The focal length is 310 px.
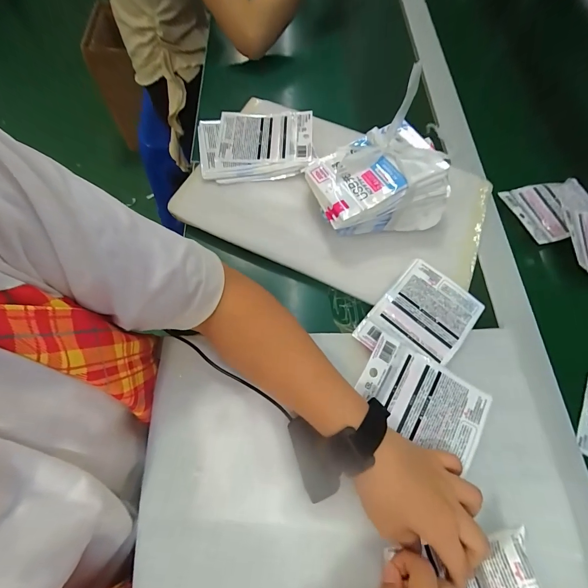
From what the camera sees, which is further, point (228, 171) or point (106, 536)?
point (228, 171)

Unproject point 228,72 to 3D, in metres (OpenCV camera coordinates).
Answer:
(-0.117, -0.397, 0.556)

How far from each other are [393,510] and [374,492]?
21mm

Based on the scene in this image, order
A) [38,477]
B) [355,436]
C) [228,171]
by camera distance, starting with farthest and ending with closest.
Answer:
[228,171], [355,436], [38,477]

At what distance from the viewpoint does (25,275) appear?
0.192m

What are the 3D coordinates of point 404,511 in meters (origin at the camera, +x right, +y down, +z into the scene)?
(0.089, 0.175, 0.249)

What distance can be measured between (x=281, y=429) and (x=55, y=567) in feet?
0.608

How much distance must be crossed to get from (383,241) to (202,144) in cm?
28.7

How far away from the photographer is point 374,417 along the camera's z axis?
0.278 metres

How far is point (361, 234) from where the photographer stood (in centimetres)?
41.1

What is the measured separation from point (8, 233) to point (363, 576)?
0.371 meters

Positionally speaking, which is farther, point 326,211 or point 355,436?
point 326,211

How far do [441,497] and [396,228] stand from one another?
11.91 inches

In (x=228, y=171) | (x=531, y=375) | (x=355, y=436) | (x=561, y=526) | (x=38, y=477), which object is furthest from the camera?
(x=228, y=171)

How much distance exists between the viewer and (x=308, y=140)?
44.3cm

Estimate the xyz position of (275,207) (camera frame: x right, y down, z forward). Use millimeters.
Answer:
(-25, -119, 426)

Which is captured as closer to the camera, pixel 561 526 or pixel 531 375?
pixel 561 526

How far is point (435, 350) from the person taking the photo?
14.04 inches

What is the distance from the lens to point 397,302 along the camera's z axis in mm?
375

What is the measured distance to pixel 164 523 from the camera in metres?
0.280

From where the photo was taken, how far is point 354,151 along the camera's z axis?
1.272 feet

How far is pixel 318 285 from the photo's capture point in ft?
1.290

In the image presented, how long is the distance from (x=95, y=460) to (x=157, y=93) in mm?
792
